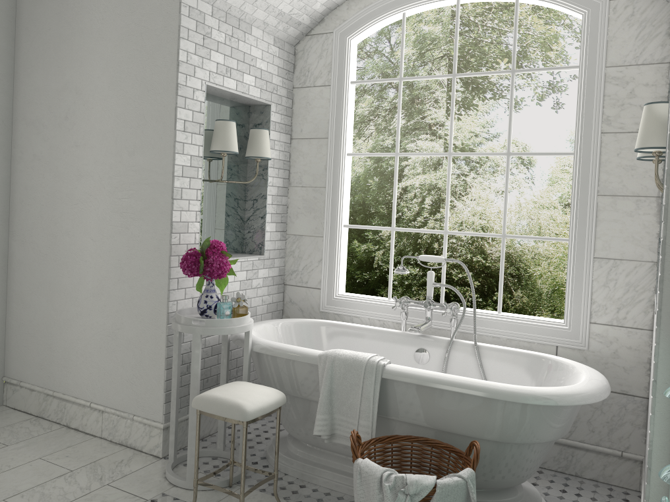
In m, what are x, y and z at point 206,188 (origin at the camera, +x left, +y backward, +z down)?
(0.87, -3.91, -0.42)

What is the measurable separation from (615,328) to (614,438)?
2.09 ft

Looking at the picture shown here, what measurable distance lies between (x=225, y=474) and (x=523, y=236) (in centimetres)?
227

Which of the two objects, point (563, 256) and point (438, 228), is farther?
point (438, 228)

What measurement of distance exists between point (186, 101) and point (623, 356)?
116 inches

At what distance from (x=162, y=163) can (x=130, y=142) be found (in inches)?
11.8

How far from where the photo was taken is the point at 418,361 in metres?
3.66

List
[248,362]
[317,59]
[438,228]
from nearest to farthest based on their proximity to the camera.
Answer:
[248,362] → [317,59] → [438,228]

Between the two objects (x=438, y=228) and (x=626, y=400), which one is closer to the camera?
(x=626, y=400)

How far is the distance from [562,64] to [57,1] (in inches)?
267

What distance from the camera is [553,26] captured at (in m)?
8.23

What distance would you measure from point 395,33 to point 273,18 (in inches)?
234

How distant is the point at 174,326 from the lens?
125 inches

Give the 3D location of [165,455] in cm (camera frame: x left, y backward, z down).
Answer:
(101, -353, 122)

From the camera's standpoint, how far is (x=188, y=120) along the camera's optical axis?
3449 millimetres

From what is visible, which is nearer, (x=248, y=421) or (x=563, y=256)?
(x=248, y=421)

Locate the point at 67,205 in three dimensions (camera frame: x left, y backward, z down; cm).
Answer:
(176, -384, -30)

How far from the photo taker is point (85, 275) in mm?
3778

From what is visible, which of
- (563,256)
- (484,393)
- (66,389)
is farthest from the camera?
(563,256)

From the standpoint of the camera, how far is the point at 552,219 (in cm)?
836

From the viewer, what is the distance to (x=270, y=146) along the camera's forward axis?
13.2ft

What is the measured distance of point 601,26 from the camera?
3.35 meters

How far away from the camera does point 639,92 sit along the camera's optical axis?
3281 mm
